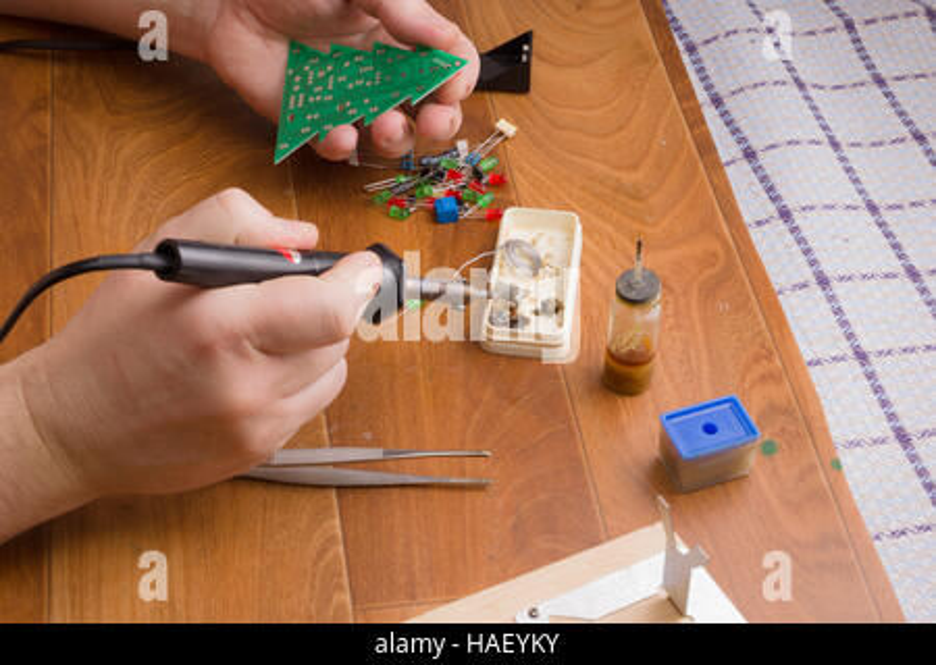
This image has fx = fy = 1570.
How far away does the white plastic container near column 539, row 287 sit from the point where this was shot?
~0.76m.
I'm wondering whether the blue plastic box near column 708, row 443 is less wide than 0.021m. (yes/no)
No.
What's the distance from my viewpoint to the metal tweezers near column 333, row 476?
~0.70m.
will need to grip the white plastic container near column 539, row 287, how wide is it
~0.04m.
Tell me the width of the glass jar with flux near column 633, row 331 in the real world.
~0.02m.
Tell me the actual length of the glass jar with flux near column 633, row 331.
~0.07m.
